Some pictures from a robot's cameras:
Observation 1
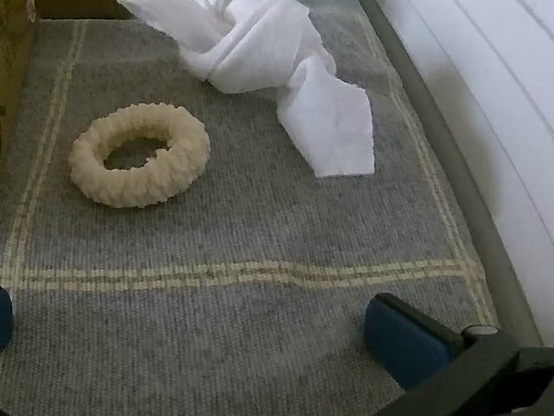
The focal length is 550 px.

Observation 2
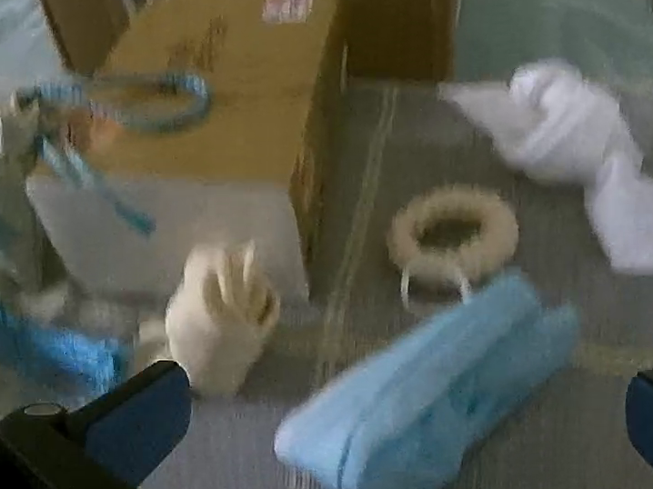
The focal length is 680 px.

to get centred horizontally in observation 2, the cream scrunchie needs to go left.
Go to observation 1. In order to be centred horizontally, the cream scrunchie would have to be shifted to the right.
